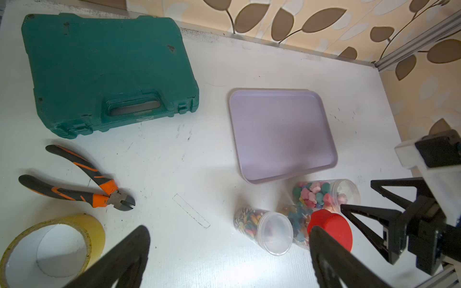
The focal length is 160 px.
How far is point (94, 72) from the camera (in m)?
0.27
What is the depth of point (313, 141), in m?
0.46
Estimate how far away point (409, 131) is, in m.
0.63
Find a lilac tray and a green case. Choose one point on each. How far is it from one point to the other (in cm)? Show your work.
Lilac tray: pixel (282, 133), depth: about 42.7 cm
Green case: pixel (109, 68), depth: about 27.4 cm
Gap in the image plane: about 35.7 cm
Depth gap = 42.7 - 27.4 = 15.3 cm
Distance = sqrt(gap in the image plane^2 + depth gap^2) = sqrt(35.7^2 + 15.3^2) = 38.8 cm
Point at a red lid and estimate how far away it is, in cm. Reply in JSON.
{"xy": [333, 223], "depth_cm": 26.2}
